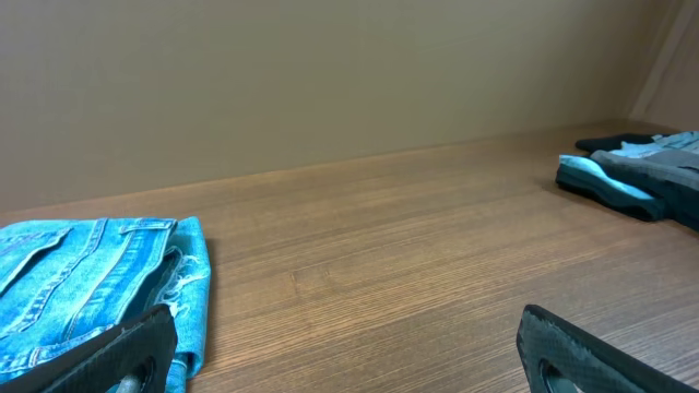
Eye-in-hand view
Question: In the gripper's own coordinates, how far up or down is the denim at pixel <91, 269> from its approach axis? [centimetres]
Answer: 12.0 cm down

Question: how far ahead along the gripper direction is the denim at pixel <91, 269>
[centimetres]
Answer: about 17.8 cm

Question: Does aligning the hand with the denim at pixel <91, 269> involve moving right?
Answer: no

